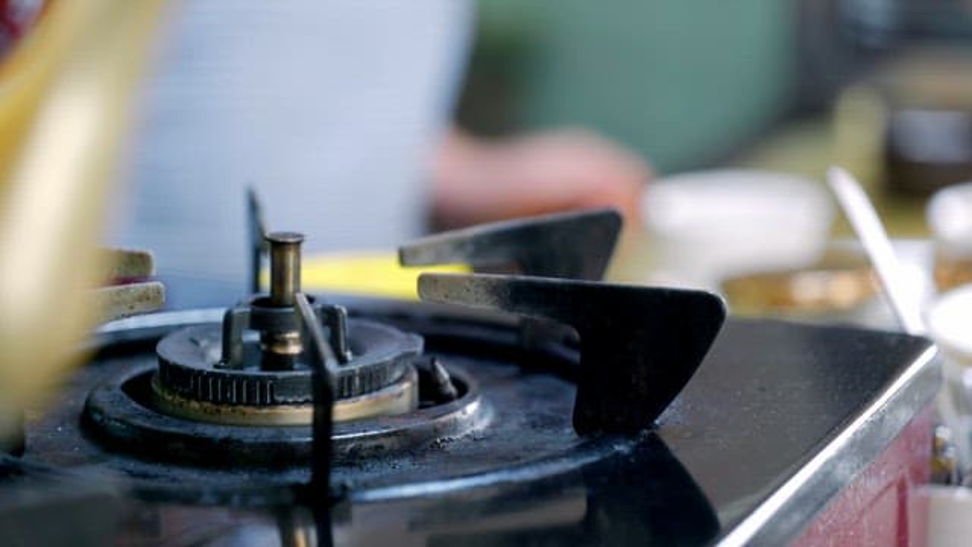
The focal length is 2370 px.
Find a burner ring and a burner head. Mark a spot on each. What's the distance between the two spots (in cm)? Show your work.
Burner ring: at (265, 444), depth ≈ 79.6 cm
Burner head: at (280, 360), depth ≈ 85.8 cm
Gap in the image plane ≈ 2.6 cm
Depth gap = 85.8 - 79.6 = 6.2 cm
Straight-line distance = √(gap in the image plane² + depth gap²) = √(2.6² + 6.2²) = 6.7 cm
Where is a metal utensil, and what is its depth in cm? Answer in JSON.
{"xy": [877, 248], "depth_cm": 103.3}
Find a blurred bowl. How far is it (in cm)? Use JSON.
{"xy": [734, 224], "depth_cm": 148.4}
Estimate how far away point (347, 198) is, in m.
1.889
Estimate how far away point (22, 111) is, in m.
0.644
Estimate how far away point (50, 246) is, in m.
0.620
